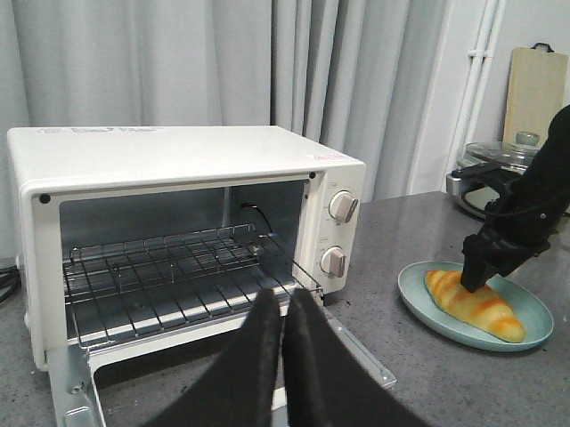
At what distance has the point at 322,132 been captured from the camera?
2.887 ft

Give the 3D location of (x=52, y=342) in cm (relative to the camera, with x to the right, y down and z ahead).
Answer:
(-20.8, 13.1, 39.6)

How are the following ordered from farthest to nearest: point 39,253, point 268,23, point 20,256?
point 268,23, point 20,256, point 39,253

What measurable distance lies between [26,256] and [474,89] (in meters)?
0.994

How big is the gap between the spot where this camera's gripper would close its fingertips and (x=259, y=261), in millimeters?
497

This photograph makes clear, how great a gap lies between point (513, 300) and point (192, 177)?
50.7 cm

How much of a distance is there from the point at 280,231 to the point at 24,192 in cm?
30.5

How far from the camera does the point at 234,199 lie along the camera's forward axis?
0.661 metres

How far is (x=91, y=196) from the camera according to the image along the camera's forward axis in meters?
0.367

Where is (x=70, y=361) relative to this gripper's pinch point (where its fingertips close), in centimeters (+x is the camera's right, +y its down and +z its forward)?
(-18.8, 11.3, 27.3)

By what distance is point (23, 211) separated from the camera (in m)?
0.342

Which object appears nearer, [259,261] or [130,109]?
[259,261]

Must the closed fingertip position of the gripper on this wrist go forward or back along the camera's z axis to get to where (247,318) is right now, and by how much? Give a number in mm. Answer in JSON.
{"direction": "back", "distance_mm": 23}

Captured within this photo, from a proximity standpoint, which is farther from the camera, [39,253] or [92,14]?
[92,14]

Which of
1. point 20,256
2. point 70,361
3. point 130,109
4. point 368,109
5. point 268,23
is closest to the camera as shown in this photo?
point 70,361

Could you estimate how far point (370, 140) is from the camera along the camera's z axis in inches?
37.10

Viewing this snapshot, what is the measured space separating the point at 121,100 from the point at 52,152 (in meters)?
0.258

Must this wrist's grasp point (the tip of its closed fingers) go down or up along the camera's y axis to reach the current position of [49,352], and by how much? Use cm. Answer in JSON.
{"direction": "down", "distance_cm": 10.7}

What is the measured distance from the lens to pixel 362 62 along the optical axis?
0.868 meters

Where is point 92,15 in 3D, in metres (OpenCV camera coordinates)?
(-0.254, -0.237, 0.583)

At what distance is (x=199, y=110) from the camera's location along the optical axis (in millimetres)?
704

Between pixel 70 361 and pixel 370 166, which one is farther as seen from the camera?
pixel 370 166

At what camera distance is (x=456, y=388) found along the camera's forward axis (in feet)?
1.546

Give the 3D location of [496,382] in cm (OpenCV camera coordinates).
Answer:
(23.1, 20.5, 48.5)

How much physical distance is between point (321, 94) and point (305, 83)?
0.036 metres

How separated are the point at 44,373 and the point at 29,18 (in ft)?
1.422

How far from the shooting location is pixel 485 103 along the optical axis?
1.088m
